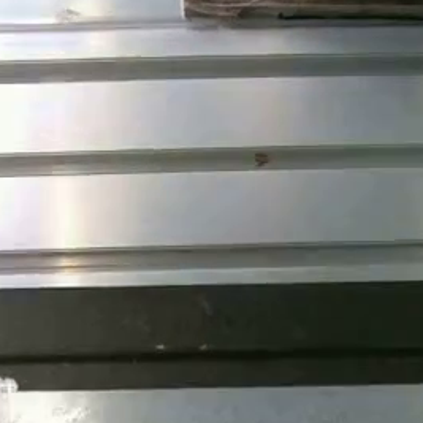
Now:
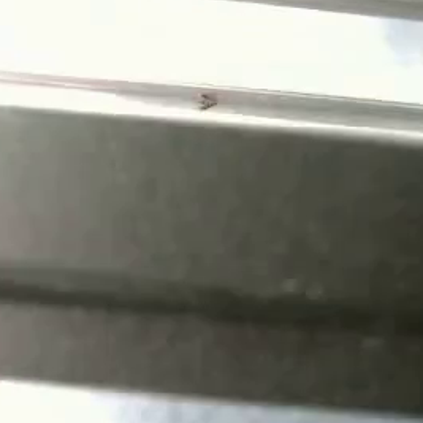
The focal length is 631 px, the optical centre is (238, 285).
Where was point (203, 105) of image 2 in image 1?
[258, 163]
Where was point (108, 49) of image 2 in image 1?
[177, 127]
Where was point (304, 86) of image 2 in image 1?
[341, 139]
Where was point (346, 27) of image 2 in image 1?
[367, 87]
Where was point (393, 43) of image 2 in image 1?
[408, 95]
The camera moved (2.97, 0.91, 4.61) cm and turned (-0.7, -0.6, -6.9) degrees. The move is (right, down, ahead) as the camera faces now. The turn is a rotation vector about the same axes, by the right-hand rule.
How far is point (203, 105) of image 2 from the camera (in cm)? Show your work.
Match in image 1: (258, 163)
Lens distortion: small
Corrected for the turn = (258, 163) rotated by (0.7, 0.6, 6.9) degrees = (280, 159)
Parallax in x = 280 − 203 = 77 px
Pixels from centre = 280 − 238 = 42 px
Depth = (focal length × move right − pixels from centre × move ahead) ÷ parallax = (631 × 2.97 − 42 × 4.61) ÷ 77 = (1874.07 − 193.62) ÷ 77 = 1680.45 ÷ 77 = 21.8 cm
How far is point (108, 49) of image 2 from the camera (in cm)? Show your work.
Match in image 1: (177, 127)
Lens distortion: small
Corrected for the turn = (177, 127) rotated by (0.7, 0.6, 6.9) degrees = (203, 113)
Parallax in x = 203 − 108 = 95 px
Pixels from centre = 203 − 238 = -35 px
Depth = (focal length × move right − pixels from centre × move ahead) ÷ parallax = (631 × 2.97 − (-35) × 4.61) ÷ 95 = (1874.07 − (-161.35)) ÷ 95 = 2035.42 ÷ 95 = 21.4 cm
